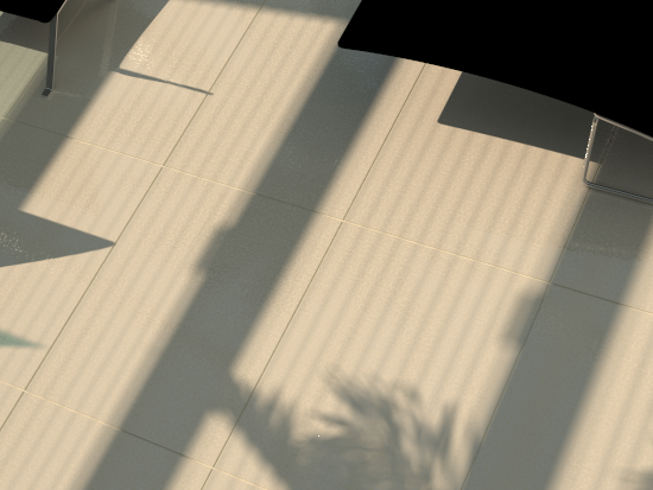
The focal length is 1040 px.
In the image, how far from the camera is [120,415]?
3.72 metres

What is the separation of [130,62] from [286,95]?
76cm

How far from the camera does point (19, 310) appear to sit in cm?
402

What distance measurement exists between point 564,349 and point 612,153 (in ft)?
2.91

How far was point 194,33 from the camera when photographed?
4786 millimetres

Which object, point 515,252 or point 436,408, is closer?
point 436,408

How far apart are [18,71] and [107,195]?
889 mm

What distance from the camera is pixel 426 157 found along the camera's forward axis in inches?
168

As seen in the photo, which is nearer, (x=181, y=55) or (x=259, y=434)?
(x=259, y=434)

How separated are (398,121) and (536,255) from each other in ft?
2.77

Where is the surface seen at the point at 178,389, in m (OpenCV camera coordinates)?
(-0.54, 0.53, 3.76)

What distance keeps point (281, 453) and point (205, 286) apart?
2.56 ft

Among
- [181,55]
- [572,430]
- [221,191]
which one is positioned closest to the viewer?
[572,430]

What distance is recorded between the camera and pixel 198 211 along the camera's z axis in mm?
4216

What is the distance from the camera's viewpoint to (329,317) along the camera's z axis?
388 centimetres

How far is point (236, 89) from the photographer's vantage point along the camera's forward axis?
4569mm

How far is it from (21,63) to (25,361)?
5.19 feet

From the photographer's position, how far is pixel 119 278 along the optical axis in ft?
13.3

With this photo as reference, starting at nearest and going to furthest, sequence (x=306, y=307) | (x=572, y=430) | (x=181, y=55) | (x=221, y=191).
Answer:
(x=572, y=430) < (x=306, y=307) < (x=221, y=191) < (x=181, y=55)

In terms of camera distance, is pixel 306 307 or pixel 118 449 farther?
pixel 306 307

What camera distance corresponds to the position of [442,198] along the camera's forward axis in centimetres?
414

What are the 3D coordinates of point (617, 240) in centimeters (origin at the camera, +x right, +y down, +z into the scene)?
(107, -1, 396)

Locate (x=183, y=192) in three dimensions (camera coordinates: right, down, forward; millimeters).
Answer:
(-588, -212, 4279)
